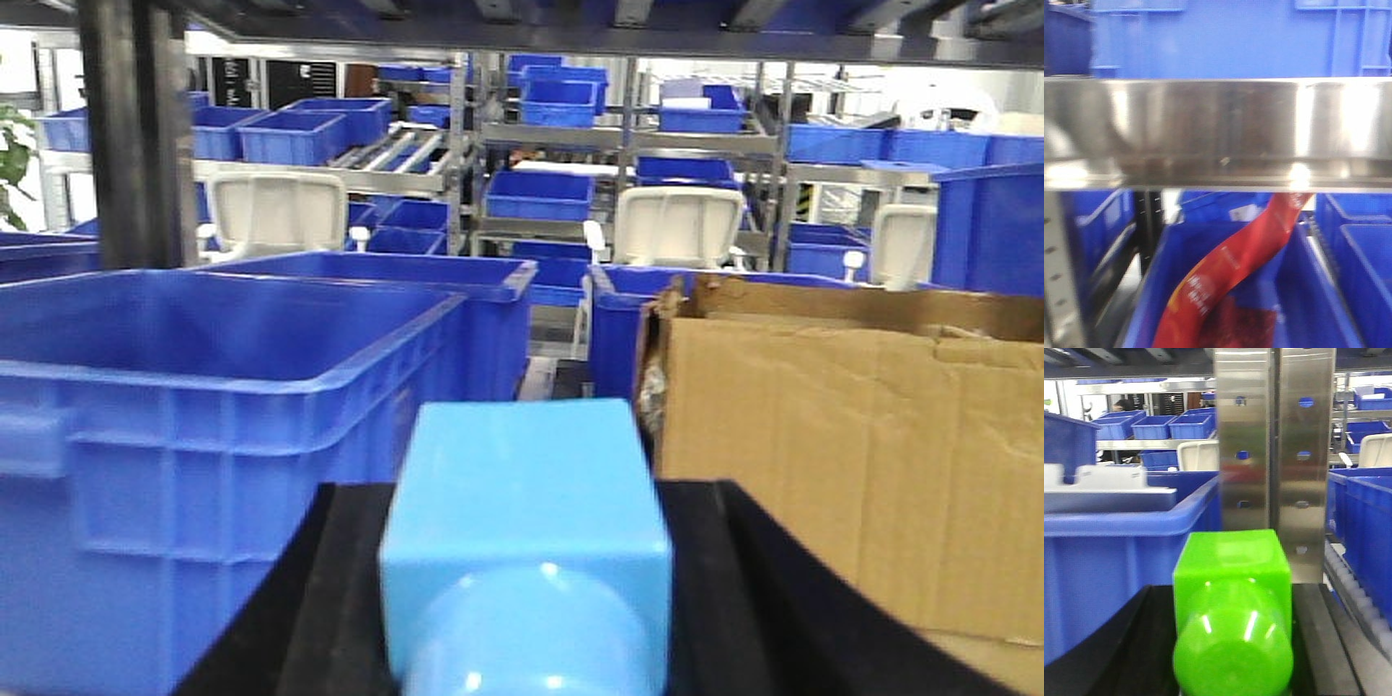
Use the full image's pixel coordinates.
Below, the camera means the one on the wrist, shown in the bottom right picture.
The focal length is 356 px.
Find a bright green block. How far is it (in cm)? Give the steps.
Position in the image: (1231, 588)
Opposite edges: (1174, 612), (1291, 612)
Span in the image = 1291 - 1174 = 117 px
Real span ≈ 3.0 cm
Depth = focal length * real span / span in the image = 356 * 3.0 / 117 = 9.1 cm
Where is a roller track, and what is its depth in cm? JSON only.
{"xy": [1367, 610], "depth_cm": 48.2}
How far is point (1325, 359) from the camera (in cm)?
29.8
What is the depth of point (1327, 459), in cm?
33.0
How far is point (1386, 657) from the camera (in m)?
0.46
